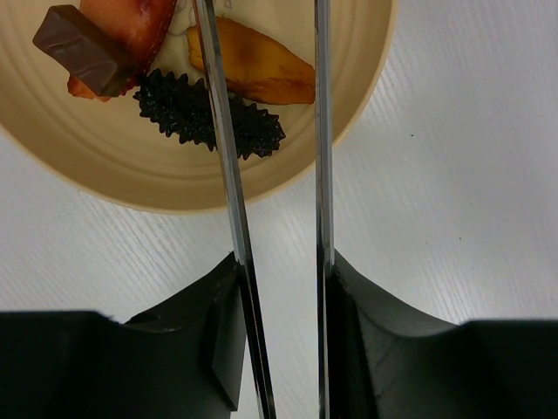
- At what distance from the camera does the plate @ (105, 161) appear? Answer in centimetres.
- Roughly 17.7 centimetres.
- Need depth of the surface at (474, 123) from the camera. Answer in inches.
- Looks like 7.8 inches.
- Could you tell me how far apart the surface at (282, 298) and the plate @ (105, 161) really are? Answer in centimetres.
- Looks like 13.5 centimetres.
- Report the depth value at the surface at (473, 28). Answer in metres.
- It's roughly 0.182 metres from the lens.
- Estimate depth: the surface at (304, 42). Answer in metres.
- That's 0.173 metres.
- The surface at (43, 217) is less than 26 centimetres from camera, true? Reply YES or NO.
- YES
